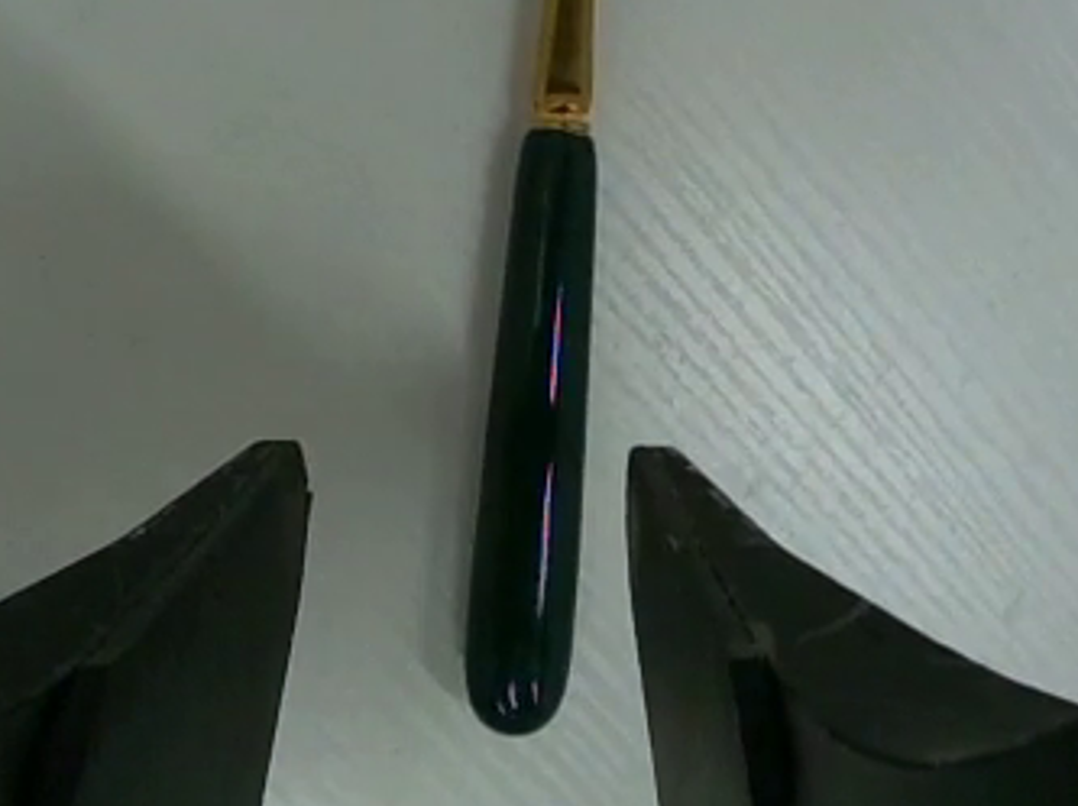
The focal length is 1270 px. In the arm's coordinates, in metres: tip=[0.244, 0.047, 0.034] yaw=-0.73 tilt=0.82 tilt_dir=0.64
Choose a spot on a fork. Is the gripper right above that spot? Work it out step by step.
Fork: pixel (548, 341)
Spot straight below the gripper: (450, 425)
Error right in the image ≈ 0.012 m
Error up in the image ≈ 0.012 m
Image right, in the arm's axes = (cos(yaw), sin(yaw)) = (cos(-0.73), sin(-0.73)) = (0.745, -0.667)
Image up, in the arm's axes = (-sin(yaw), cos(yaw)) = (0.667, 0.745)
Move = error right × image right + error up × image up = 0.012 × (0.745, -0.667) + 0.012 × (0.667, 0.745) = (0.017, 0.001) m
New position = tip + move = (0.244, 0.047) + (0.017, 0.001) = (0.261, 0.048) m
Distance to move = √(0.017² + 0.001²) = 0.017 m
Lined up (within 0.02 m)? 0.017 < 0.02, so yes
